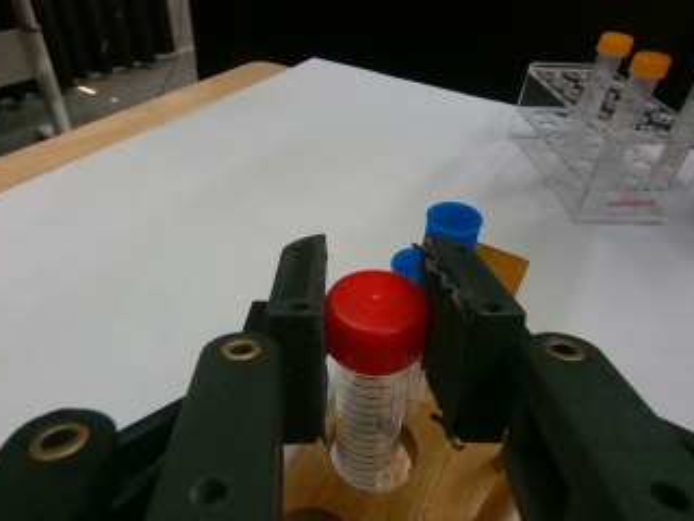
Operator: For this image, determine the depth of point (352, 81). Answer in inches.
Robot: 23.4
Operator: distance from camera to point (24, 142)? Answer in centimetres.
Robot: 169.0
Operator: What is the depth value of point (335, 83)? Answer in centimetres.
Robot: 58.1
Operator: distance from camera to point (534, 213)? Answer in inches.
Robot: 14.9
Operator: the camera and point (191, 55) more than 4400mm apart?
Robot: nope
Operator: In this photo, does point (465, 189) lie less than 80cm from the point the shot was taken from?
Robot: yep
